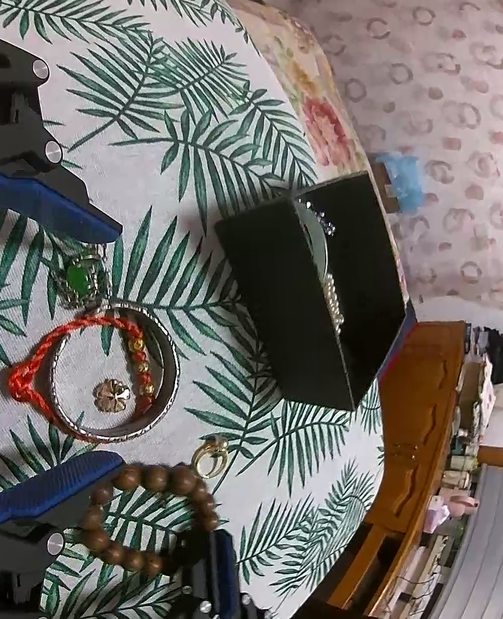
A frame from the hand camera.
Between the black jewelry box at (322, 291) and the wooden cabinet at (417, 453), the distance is 1.434 metres.
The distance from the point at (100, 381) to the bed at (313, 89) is 1.186 metres.
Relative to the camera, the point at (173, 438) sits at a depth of 0.152 metres.
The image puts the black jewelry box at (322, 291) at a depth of 0.154 metres.
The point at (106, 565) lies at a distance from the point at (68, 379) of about 0.105 metres.
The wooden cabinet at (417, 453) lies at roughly 1.209 metres from the camera.
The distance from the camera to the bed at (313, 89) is 0.927 metres.
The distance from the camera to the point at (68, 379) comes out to 0.116 metres.
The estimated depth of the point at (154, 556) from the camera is 0.126 metres.
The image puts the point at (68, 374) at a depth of 0.116 metres.
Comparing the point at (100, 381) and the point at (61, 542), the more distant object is the point at (100, 381).
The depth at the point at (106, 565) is 0.113 metres.
